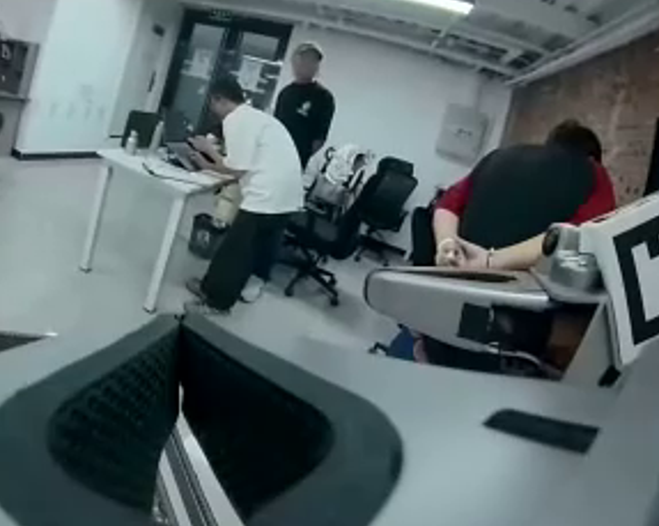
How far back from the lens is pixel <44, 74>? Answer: 2.27 m
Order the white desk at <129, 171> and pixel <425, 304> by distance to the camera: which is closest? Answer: pixel <425, 304>
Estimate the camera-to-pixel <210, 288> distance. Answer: 1.86 m
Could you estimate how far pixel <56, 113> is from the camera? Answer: 2.67 m
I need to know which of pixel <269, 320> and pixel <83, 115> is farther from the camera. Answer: pixel <83, 115>
